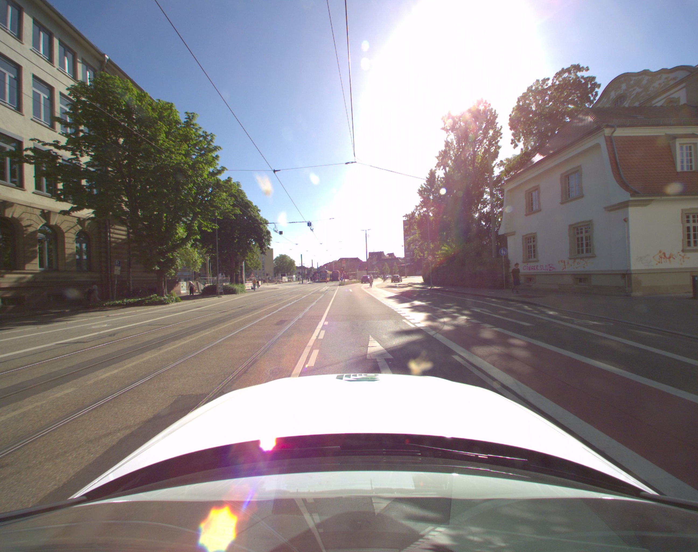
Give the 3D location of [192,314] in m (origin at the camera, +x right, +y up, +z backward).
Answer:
(-7.77, -1.89, -12.61)

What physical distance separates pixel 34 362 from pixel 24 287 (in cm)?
1603

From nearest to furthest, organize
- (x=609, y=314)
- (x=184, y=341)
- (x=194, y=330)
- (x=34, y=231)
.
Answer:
(x=184, y=341)
(x=194, y=330)
(x=609, y=314)
(x=34, y=231)

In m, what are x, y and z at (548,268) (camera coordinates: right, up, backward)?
(12.44, 0.38, -16.71)

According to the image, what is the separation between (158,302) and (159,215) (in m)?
5.89

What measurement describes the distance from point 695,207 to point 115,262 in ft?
119

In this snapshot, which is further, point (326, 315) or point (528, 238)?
point (528, 238)

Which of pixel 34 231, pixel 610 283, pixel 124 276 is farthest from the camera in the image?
pixel 124 276

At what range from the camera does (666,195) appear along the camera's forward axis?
37.2ft

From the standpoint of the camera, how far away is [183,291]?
34.7m

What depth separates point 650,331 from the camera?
258 inches

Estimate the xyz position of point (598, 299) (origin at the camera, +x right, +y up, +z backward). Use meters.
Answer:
(11.03, -1.11, -11.77)

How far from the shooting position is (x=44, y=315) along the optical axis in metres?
14.3

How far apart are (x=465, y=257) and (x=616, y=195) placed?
45.5 ft

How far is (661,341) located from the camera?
560 cm

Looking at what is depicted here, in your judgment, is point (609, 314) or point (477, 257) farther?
point (477, 257)

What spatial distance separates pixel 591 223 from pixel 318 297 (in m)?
17.1

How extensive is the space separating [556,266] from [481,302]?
21.7ft

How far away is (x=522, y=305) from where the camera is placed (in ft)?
39.8

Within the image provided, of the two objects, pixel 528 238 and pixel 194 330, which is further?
pixel 528 238

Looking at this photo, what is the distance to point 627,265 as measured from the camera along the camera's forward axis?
12.0 meters

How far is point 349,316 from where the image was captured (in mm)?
10107

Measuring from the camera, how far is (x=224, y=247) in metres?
31.6
